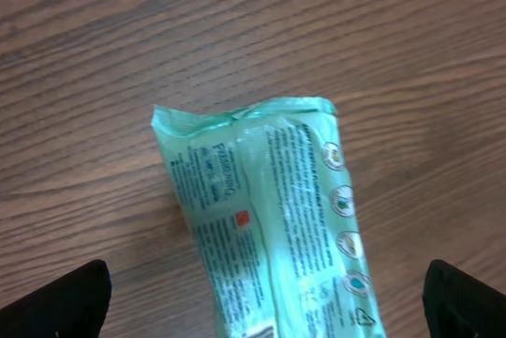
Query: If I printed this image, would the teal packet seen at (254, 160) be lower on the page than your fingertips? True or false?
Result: False.
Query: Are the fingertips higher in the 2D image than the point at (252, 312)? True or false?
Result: True.
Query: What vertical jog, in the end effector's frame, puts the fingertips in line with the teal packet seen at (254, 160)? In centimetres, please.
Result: The gripper should go 2.5 centimetres up.
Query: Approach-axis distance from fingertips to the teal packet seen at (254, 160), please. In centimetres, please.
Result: Around 3.4 centimetres to go.
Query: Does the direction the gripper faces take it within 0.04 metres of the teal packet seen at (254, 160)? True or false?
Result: True.
